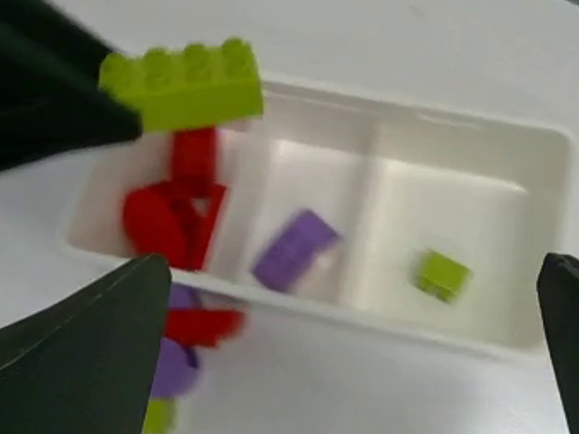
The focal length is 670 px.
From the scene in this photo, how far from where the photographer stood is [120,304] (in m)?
0.124

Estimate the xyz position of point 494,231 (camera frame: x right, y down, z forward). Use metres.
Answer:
(0.145, 0.011, 0.467)

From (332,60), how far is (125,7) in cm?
18.9

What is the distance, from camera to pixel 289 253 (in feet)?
1.543

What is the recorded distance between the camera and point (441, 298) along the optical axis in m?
0.457

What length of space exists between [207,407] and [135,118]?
271 mm

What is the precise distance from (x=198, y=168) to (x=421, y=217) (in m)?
0.163

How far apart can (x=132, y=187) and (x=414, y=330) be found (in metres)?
0.215

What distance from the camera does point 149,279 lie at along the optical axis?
0.140m

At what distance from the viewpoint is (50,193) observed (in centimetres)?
54.4

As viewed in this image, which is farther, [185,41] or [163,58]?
[185,41]

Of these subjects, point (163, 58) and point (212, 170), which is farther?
point (212, 170)

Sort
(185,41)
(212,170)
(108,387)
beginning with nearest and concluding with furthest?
(108,387) < (212,170) < (185,41)

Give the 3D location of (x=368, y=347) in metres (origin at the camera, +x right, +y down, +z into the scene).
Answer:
(0.055, 0.089, 0.466)

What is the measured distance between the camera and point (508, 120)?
408mm

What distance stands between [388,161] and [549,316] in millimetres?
360

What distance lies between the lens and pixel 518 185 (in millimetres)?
471

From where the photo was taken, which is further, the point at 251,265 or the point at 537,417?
the point at 251,265

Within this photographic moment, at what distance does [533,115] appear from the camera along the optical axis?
1.608 feet

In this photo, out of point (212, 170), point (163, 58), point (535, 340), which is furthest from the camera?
point (212, 170)

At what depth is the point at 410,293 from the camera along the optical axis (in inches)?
18.38

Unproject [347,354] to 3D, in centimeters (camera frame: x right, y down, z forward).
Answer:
(4.1, 9.4, 46.7)

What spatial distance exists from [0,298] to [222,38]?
261 millimetres
